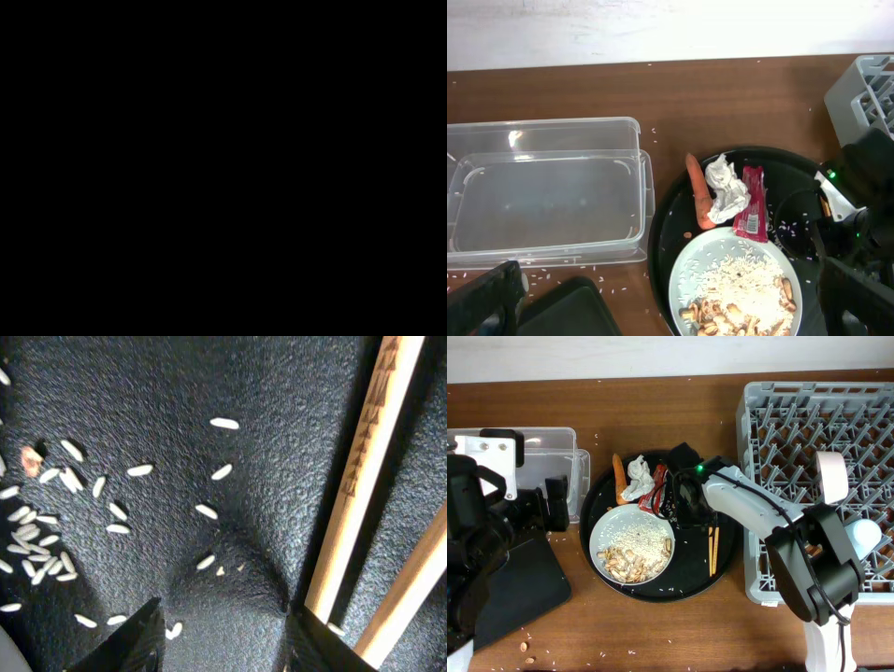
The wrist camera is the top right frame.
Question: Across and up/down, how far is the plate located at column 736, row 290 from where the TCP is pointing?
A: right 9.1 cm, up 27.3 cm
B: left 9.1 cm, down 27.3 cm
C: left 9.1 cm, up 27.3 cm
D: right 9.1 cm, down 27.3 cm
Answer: D

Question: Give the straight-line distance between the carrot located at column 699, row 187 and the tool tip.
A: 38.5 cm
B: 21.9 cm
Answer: A

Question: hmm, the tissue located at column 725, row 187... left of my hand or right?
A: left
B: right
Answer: B

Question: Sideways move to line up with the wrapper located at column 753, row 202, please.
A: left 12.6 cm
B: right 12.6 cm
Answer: B

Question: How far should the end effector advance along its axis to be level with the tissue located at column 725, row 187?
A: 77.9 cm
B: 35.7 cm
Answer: B

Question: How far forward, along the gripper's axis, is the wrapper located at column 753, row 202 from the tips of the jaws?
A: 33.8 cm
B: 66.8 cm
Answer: A

